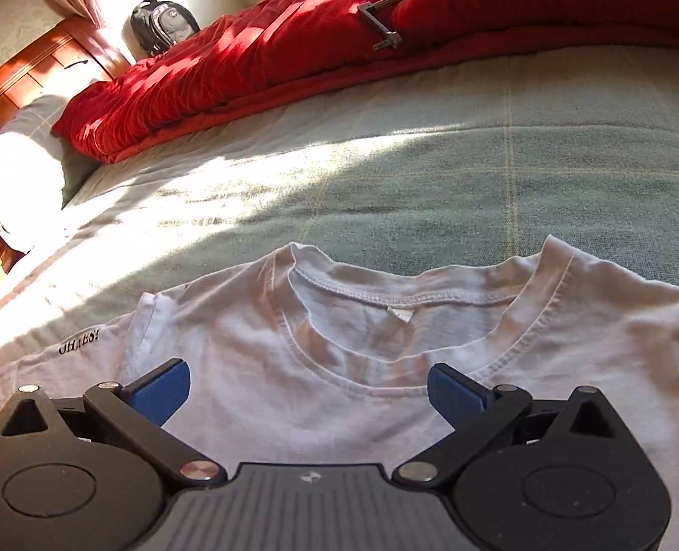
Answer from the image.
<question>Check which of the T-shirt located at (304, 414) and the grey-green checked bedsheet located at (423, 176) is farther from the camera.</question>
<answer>the grey-green checked bedsheet</answer>
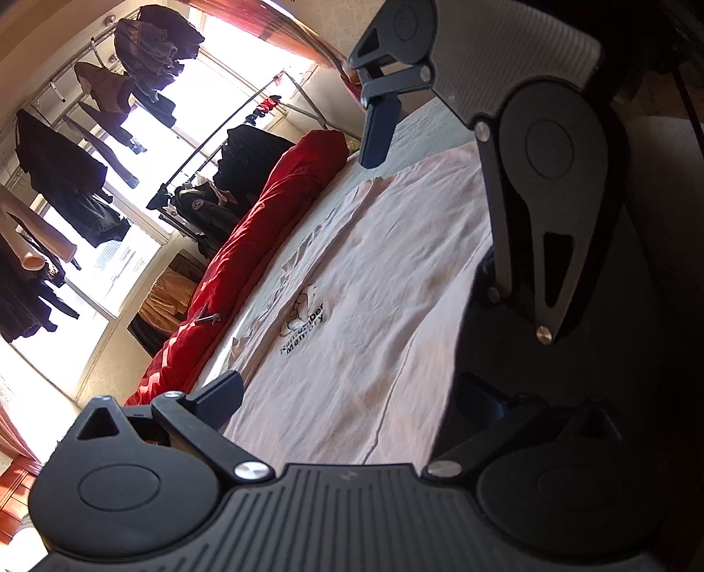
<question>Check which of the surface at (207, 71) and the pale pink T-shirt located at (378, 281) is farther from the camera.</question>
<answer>the surface at (207, 71)</answer>
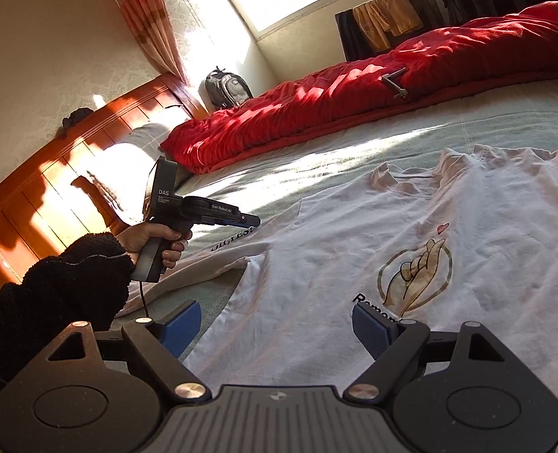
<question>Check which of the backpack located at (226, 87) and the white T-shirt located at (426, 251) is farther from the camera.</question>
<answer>the backpack</answer>
